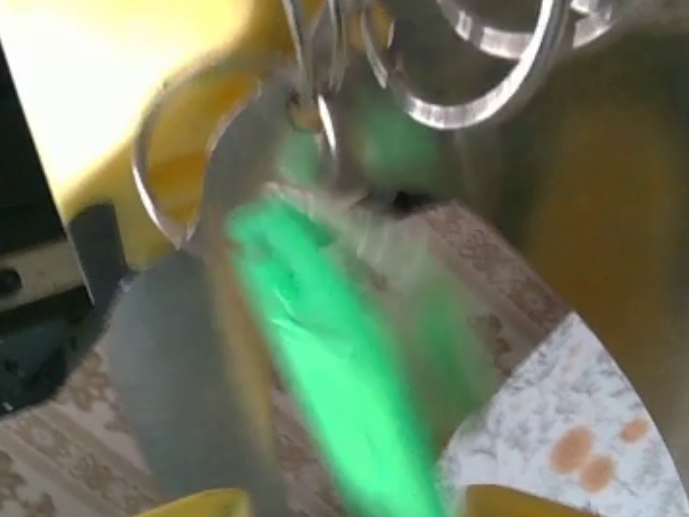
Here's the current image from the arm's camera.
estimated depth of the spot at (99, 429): 74.8 cm
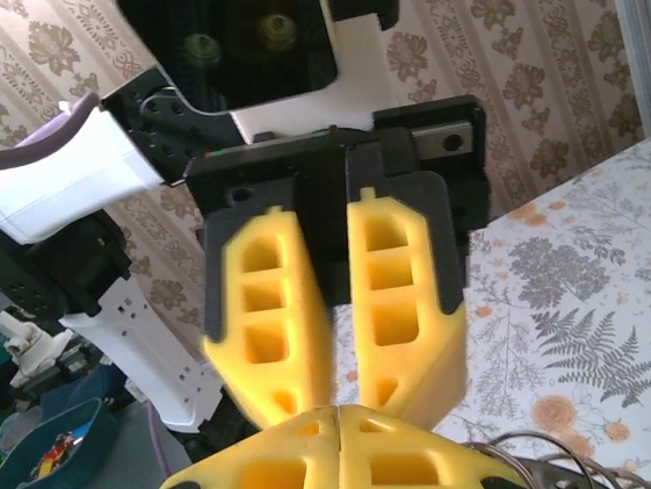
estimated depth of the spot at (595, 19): 66.5 cm
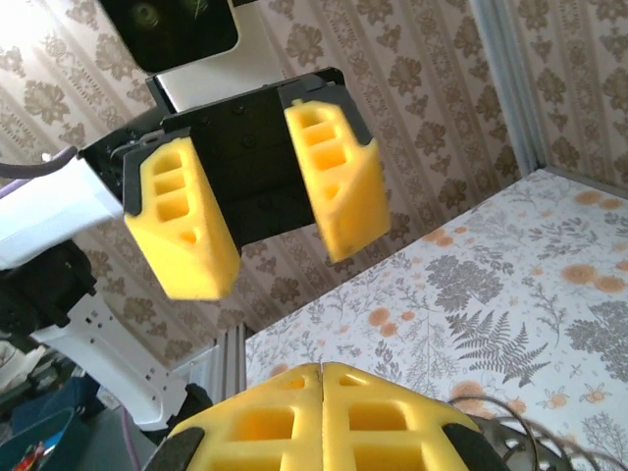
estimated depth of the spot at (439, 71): 72.3 cm
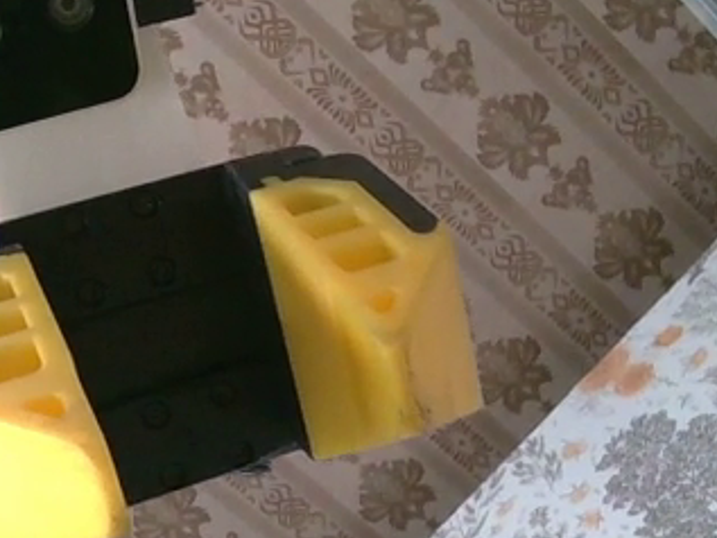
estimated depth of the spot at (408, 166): 72.1 cm
